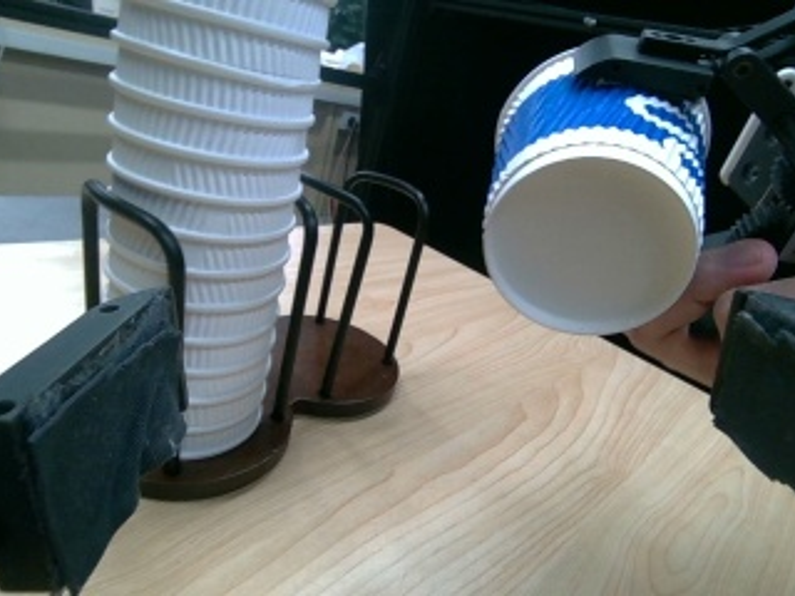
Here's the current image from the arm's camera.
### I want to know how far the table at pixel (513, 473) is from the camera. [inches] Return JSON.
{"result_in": 12.5}

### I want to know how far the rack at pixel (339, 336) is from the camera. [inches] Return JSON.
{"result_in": 12.0}

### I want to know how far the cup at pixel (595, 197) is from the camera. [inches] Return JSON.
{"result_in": 5.3}

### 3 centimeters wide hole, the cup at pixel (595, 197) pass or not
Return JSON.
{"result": false}

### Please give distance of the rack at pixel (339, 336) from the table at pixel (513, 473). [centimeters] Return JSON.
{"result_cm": 13.0}

